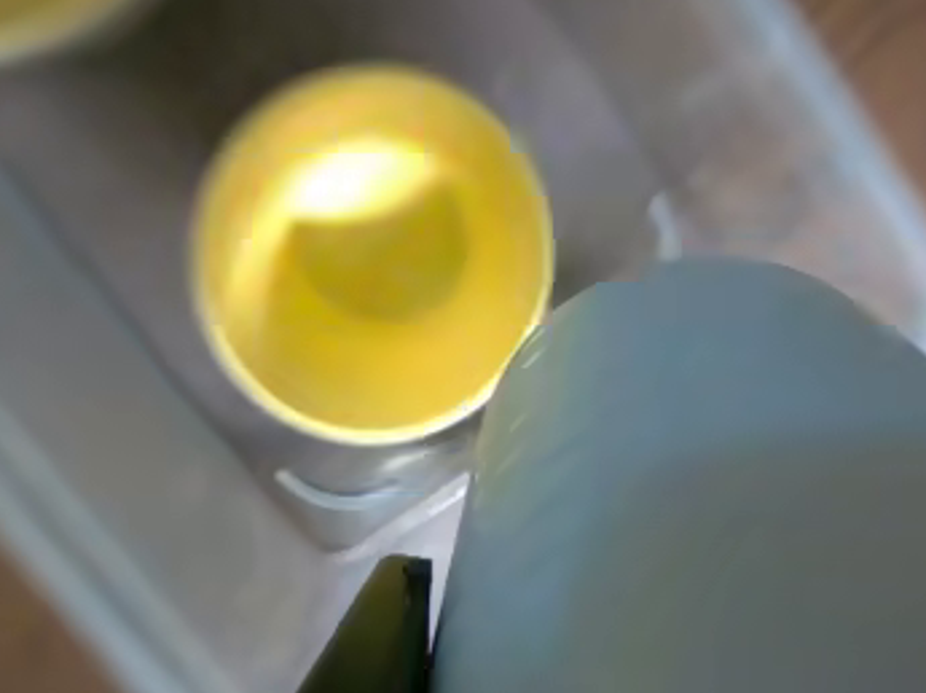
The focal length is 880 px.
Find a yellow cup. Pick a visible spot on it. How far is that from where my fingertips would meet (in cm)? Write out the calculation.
Where the fingertips would meet: pixel (423, 603), depth ≈ 9.5 cm
Yellow cup: pixel (374, 253), depth ≈ 25.4 cm
Forward = object depth - fingertip depth = 25.4 - 9.5 = 15.9 cm
Right of the fingertips ≈ -1.6 cm
Down from the fingertips ≈ -4.6 cm
Straight-line distance = √(forward² + right² + down²) = √(15.9² + (-1.6)² + (-4.6)²) = 16.6 cm
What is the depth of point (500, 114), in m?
0.27
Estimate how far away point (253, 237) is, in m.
0.21
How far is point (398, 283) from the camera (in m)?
0.25
